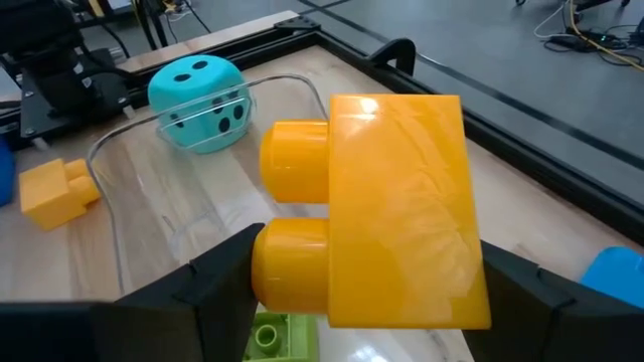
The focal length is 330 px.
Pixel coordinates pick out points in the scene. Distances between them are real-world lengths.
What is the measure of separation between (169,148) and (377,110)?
0.358 meters

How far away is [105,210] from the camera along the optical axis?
12.90 inches

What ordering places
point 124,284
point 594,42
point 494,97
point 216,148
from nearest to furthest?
point 124,284
point 216,148
point 494,97
point 594,42

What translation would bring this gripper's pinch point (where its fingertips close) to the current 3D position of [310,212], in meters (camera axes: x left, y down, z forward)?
(0.022, 0.011, 0.200)

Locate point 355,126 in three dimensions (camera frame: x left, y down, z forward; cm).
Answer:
(-0.9, -1.5, 9.0)

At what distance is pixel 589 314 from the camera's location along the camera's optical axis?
0.179 ft

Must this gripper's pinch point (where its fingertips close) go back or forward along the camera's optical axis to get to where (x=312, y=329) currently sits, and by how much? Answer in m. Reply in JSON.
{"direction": "forward", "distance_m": 0.112}

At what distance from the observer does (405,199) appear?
0.269 feet

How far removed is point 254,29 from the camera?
1.935 ft

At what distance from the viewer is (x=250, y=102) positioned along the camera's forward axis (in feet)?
1.257

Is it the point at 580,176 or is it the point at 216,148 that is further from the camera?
the point at 216,148

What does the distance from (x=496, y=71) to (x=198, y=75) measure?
7.760ft

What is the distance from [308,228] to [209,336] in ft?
0.111

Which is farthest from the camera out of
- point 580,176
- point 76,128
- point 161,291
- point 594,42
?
point 594,42

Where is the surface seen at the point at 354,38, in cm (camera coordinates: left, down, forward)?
(-26.2, -116.3, 266.0)

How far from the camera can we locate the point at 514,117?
186.9 centimetres

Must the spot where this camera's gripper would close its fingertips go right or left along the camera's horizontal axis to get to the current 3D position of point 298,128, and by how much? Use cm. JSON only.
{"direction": "left", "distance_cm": 1.8}

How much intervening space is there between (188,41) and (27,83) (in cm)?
24.9

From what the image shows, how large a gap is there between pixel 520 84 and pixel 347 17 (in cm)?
166.1

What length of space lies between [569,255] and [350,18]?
3.153 m

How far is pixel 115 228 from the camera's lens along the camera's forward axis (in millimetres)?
311

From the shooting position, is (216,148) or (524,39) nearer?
(216,148)

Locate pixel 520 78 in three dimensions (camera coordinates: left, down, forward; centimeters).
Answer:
(-129.9, -67.3, 213.2)

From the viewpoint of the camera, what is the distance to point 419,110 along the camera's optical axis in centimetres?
9.2

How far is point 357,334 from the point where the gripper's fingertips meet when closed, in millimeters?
150

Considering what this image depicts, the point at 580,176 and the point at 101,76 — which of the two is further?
the point at 101,76

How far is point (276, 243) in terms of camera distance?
0.273 feet
